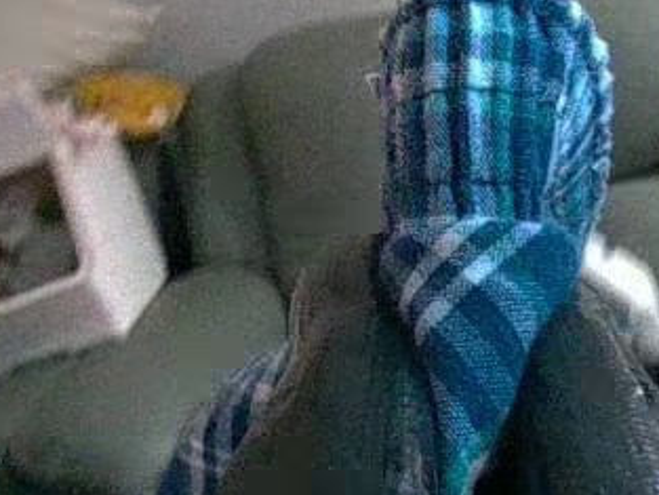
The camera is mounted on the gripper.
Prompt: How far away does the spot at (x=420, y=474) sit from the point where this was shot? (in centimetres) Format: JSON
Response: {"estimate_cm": 5.7}

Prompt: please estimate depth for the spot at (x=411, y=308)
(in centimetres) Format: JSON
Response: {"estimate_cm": 6.8}

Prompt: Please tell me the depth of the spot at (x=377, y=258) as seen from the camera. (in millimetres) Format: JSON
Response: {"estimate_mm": 76}

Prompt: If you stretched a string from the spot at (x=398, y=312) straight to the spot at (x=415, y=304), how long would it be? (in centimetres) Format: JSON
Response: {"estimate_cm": 0.2}

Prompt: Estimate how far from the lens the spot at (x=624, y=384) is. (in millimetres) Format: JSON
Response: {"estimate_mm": 63}

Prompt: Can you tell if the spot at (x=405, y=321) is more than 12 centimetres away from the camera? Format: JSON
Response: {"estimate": false}

